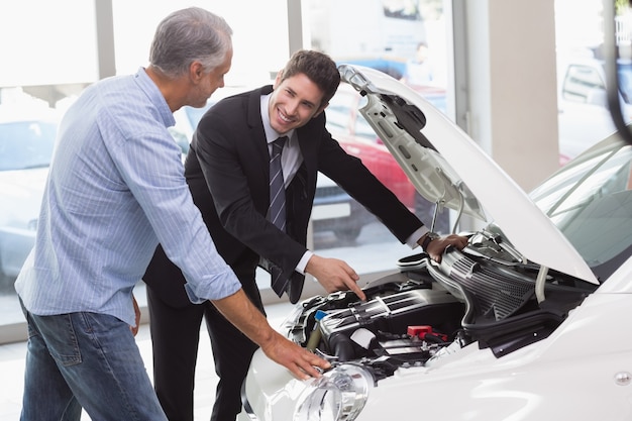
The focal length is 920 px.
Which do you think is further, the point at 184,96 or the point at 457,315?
the point at 457,315

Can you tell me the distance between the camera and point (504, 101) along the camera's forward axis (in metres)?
6.58

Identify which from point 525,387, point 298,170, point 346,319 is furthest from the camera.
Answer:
point 298,170

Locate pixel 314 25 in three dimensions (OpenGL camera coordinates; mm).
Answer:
(-10, 1255, -6254)

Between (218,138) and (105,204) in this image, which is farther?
(218,138)

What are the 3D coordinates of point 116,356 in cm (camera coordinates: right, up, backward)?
(-44, -32, -203)

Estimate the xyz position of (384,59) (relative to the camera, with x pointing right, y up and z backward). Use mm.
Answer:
(484, 1076, -6539)

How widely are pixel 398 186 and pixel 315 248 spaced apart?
2.64ft

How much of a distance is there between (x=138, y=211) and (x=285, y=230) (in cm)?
92

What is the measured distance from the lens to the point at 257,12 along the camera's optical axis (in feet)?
20.0

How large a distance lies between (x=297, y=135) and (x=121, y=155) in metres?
1.00

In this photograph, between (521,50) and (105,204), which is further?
(521,50)

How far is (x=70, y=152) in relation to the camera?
203 cm

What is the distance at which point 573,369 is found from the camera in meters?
1.91

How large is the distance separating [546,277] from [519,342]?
305 mm

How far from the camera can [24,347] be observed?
5.31m

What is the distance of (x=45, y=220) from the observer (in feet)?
6.85

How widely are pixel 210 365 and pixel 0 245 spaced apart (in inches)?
62.6

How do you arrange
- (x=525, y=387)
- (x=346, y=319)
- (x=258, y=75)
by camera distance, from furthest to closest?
(x=258, y=75), (x=346, y=319), (x=525, y=387)

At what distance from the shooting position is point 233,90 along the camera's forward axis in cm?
605

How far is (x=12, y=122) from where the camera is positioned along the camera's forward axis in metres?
5.40

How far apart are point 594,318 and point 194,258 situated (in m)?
0.87

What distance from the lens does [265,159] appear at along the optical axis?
279cm
